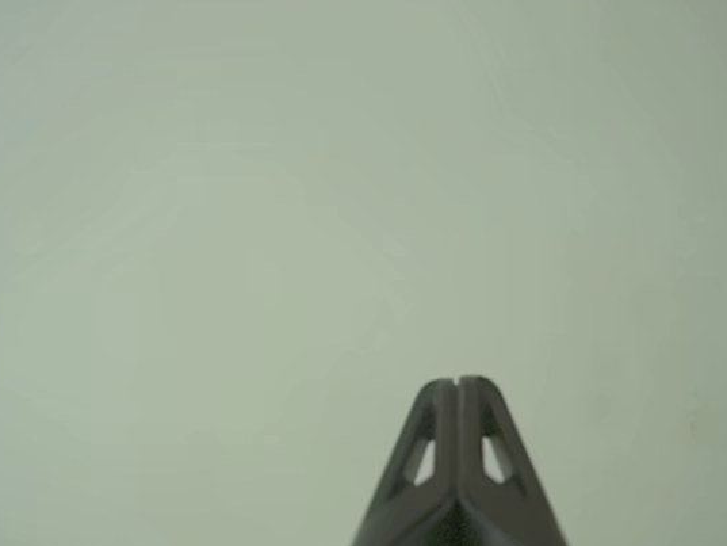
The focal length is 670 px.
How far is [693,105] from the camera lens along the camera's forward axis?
0.556 m

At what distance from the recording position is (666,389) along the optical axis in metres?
0.668

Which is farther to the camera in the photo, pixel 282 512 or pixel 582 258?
pixel 282 512

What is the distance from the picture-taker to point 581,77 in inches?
21.89

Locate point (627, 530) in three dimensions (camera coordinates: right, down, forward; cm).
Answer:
(31.6, 30.6, 74.5)

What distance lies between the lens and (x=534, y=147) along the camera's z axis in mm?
581

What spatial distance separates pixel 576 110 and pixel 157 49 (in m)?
0.341

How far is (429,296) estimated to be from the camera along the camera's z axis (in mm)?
644

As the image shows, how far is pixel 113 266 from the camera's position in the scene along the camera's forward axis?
2.097 feet

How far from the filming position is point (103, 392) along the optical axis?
0.694 metres

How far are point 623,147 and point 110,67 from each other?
42.7cm

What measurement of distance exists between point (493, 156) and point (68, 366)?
456 millimetres

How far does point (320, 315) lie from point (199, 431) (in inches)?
7.41

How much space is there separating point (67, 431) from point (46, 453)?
3.9 cm

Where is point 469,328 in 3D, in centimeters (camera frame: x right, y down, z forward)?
(10.6, 5.5, 65.5)

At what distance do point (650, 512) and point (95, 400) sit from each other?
2.053 feet

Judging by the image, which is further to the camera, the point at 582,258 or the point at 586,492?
the point at 586,492

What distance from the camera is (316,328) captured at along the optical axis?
660mm

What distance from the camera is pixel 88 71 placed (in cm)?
57.2

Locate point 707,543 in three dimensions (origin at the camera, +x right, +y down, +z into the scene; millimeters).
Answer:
(419, 328, 746)

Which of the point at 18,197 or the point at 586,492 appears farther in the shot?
the point at 586,492
